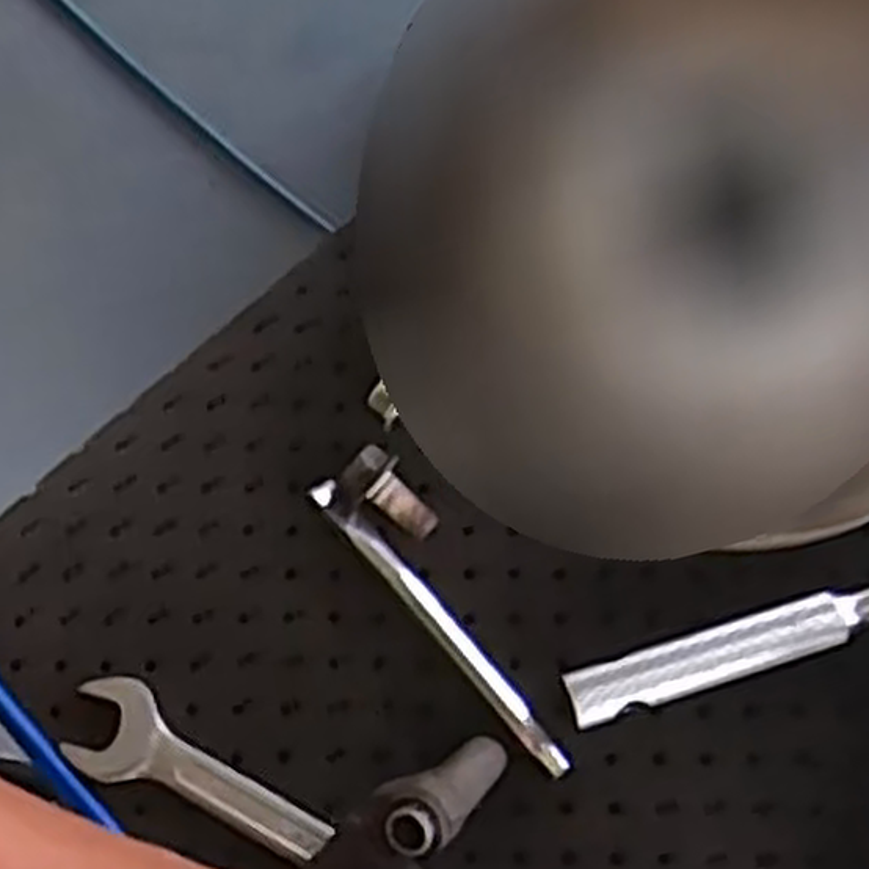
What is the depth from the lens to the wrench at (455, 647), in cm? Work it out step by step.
Edge pixels: (319, 485), (567, 772)
Physical size across the view ≈ 13.3 cm
Apparent size = sqrt((567 - 319)^2 + (772 - 485)^2) = 379 px
Focal length ≈ 1230 px
Distance = focal length * physical size / apparent size = 1230 * 13.3 / 379 = 43.2 cm
